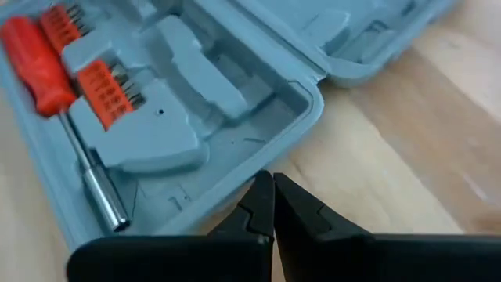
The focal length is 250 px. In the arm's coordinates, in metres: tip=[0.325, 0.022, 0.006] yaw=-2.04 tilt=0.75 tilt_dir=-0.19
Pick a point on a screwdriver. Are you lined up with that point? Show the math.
Screwdriver: at (37, 65)
Spot straight below the gripper: (281, 190)
Gap right in the image ≈ -0.144 m
Gap up in the image ≈ 0.078 m
Image right, in the arm's axes = (cos(yaw), sin(yaw)) = (cos(-2.04), sin(-2.04)) = (-0.452, -0.892)
Image up, in the arm's axes = (-sin(yaw), cos(yaw)) = (0.892, -0.452)
Move = gap right × image right + gap up × image up = -0.144 × (-0.452, -0.892) + 0.078 × (0.892, -0.452) = (0.135, 0.093) m
New position = tip + move = (0.325, 0.022) + (0.135, 0.093) = (0.460, 0.115) m
Distance to move = √(0.135² + 0.093²) = 0.164 m
Lined up (within 0.02 m)? 0.164 ≥ 0.02, so no
